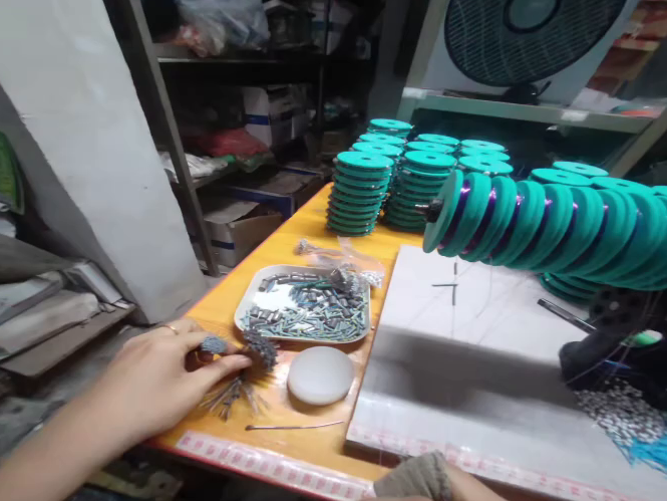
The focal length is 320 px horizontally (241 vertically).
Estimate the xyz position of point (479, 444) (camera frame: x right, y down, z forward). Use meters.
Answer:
(0.106, 0.187, 0.218)

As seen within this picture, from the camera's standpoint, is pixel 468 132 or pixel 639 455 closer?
pixel 639 455

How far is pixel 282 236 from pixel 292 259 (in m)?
0.074

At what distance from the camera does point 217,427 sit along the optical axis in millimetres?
227

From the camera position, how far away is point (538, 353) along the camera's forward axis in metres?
0.311

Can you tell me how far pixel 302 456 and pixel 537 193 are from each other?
32.3cm

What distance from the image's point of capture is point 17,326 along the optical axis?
76.4 centimetres

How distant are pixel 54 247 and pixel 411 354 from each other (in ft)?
3.149

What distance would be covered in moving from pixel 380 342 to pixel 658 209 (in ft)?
0.768

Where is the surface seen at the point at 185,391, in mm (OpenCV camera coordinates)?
(-98, 124, 201)

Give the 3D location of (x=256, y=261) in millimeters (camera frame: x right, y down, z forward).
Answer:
(-103, 21, 424)

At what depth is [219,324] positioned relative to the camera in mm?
319

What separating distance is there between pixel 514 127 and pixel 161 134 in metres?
0.958

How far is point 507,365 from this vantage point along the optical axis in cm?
29.2

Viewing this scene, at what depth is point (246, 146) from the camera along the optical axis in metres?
1.161

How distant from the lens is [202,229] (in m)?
1.098

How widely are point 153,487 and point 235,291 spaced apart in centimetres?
46.9

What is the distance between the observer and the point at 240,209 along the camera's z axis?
1284mm

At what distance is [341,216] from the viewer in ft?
1.621
